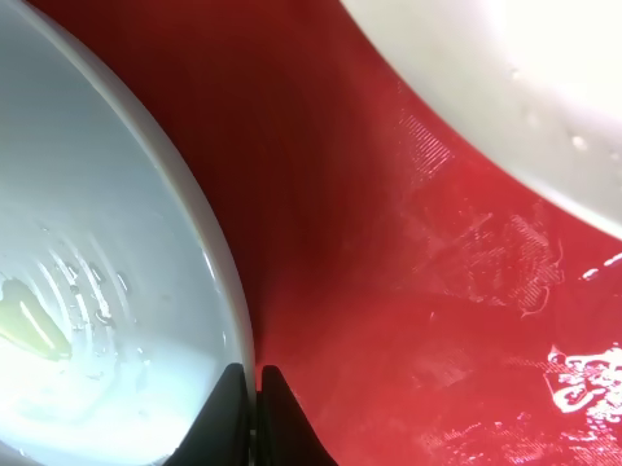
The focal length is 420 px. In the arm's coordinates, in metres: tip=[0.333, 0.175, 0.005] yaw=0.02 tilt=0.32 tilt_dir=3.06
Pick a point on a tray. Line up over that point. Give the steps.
Tray: at (360, 233)
Going straight down, the gripper lands at: (266, 353)
Offset right in the picture ≈ 0.020 m
Offset up in the picture ≈ 0.036 m
Picture right, in the arm's axes = (cos(yaw), sin(yaw)) = (cos(0.02), sin(0.02)) = (1.000, 0.020)
Picture up, in the arm's axes = (-sin(yaw), cos(yaw)) = (-0.020, 1.000)
Move = offset right · picture right + offset up · picture up = 0.020 · (1.000, 0.020) + 0.036 · (-0.020, 1.000) = (0.019, 0.036) m
Target = tip + move = (0.333, 0.175) + (0.019, 0.036) = (0.352, 0.211) m
Length of the move = √(0.019² + 0.036²) = 0.041 m
Lined up before moving (within 0.02 m)? 0.041 ≥ 0.02, so no
